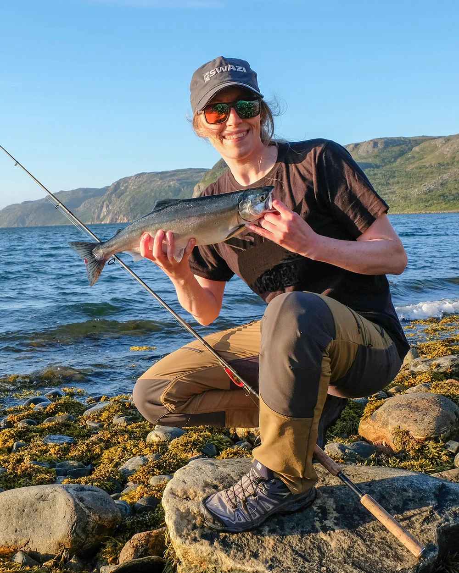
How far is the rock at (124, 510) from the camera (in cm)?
416.4
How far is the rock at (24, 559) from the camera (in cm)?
357.2
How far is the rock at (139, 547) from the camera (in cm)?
355.9
